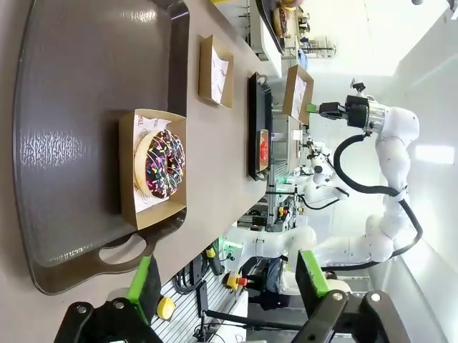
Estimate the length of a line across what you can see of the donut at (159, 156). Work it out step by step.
Actual size ≈ 8.9 cm
Edge pixels: (159, 131), (159, 197)
Size in pixels = 197 − 131 = 66 px
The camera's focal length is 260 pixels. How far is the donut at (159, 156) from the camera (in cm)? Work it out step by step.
Distance = focal length × actual size / size in pixels = 260 × 8.9 / 66 = 35.1 cm
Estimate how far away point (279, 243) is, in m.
1.050
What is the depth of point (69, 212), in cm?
23.5
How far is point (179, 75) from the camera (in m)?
0.400
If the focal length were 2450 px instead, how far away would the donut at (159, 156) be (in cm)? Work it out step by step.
Distance = focal length × actual size / size in pixels = 2450 × 8.9 / 66 = 330.4 cm
